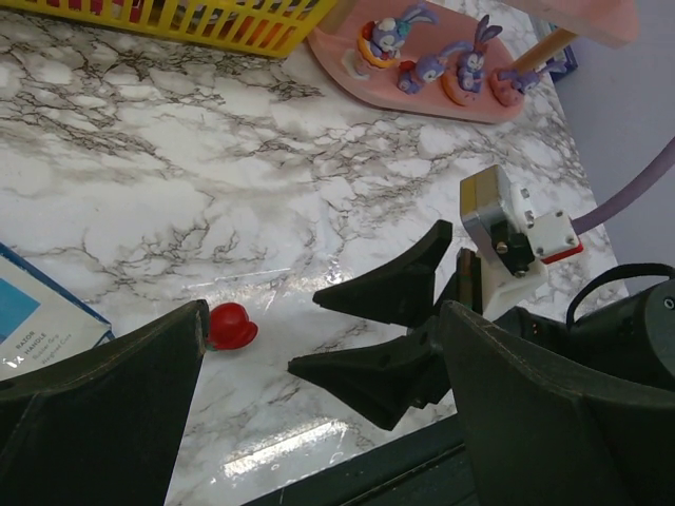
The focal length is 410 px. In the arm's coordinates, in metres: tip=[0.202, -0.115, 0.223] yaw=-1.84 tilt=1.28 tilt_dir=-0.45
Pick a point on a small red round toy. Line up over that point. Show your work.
Small red round toy: at (233, 331)
Where the gripper would land: (193, 363)
Offset right in the picture ≈ 0.015 m
Offset up in the picture ≈ 0.020 m
Picture right, in the arm's axes = (cos(yaw), sin(yaw)) = (cos(-1.84), sin(-1.84)) = (-0.266, -0.964)
Picture up, in the arm's axes = (-sin(yaw), cos(yaw)) = (0.964, -0.266)
Move = offset right × picture right + offset up × picture up = 0.015 × (-0.266, -0.964) + 0.020 × (0.964, -0.266) = (0.015, -0.020) m
Target = tip + move = (0.202, -0.115) + (0.015, -0.020) = (0.217, -0.135) m
Distance to move = √(0.015² + (-0.020)²) = 0.025 m
Already lined up (within 0.02 m)? 0.025 ≥ 0.02, so no
